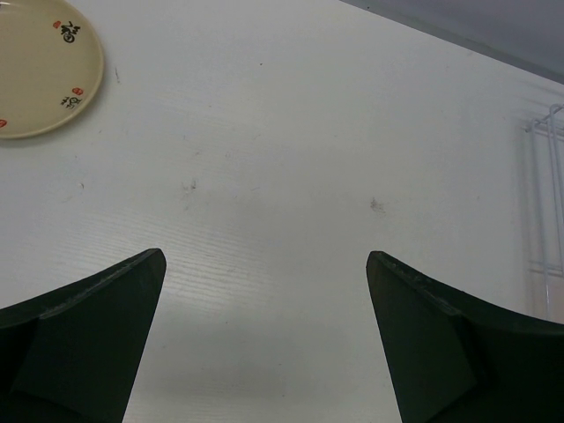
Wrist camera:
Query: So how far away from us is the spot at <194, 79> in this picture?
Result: Roughly 352 millimetres
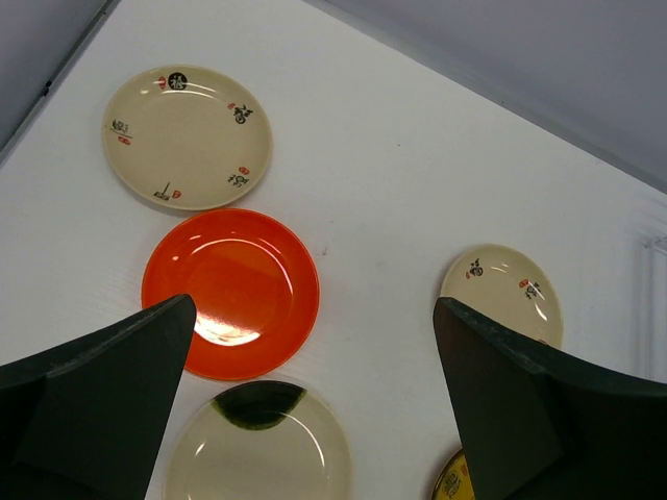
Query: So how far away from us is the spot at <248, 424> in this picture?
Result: Roughly 338 millimetres
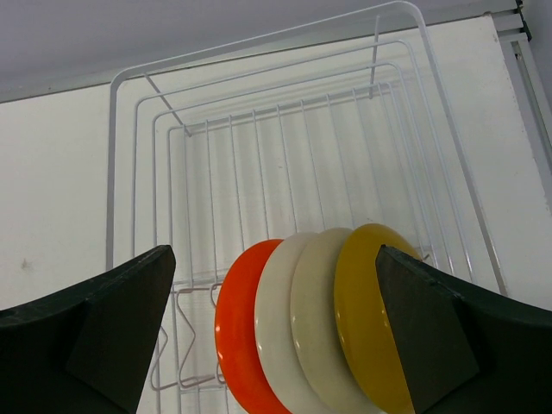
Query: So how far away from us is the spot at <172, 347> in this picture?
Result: Roughly 372 millimetres
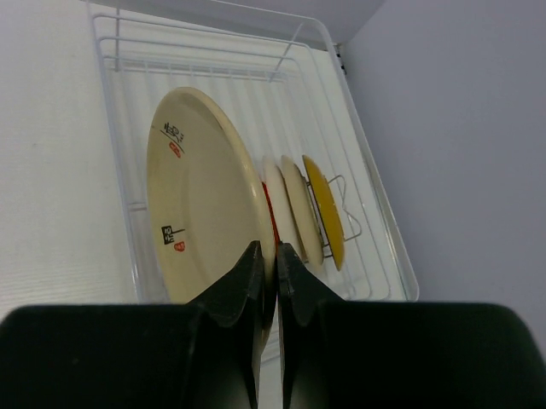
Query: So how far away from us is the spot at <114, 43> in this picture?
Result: Roughly 442 millimetres
